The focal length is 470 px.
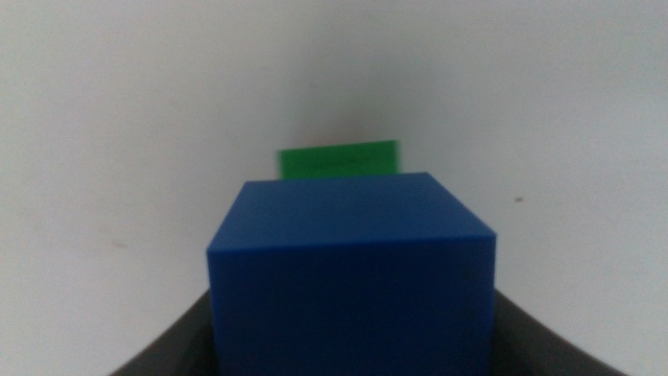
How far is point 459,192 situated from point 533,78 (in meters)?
0.083

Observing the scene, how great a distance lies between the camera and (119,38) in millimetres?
263

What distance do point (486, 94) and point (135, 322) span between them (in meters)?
0.248

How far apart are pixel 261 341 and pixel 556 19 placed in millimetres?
281

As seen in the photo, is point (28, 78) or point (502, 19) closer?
point (28, 78)

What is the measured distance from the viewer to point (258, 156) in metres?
0.275

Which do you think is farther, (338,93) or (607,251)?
(607,251)

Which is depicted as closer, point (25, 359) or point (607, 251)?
point (25, 359)

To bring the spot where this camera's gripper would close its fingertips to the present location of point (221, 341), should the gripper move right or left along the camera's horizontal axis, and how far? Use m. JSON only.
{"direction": "left", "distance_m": 0.026}

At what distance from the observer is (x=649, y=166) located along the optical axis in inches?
11.90

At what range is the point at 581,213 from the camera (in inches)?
11.73

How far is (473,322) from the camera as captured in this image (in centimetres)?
9.8

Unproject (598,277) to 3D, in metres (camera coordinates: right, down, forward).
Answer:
(0.168, 0.057, 0.302)

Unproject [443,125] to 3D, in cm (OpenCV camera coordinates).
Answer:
(6.6, -3.8, 28.6)

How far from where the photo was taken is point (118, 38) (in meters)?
0.263

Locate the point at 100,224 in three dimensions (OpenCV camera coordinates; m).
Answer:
(-0.132, 0.020, 0.270)

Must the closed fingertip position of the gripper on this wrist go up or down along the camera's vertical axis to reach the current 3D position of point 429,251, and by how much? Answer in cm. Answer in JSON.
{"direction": "up", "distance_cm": 1.8}

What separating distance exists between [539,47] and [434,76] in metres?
0.067

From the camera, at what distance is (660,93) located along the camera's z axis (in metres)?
0.301

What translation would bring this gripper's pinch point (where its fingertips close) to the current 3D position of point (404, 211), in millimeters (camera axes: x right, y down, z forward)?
(15, -25, 5)

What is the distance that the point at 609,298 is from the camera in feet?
0.996

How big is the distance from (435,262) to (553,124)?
0.761 feet

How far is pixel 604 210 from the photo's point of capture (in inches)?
11.80

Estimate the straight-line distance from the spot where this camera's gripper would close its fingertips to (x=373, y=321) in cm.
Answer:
2.5
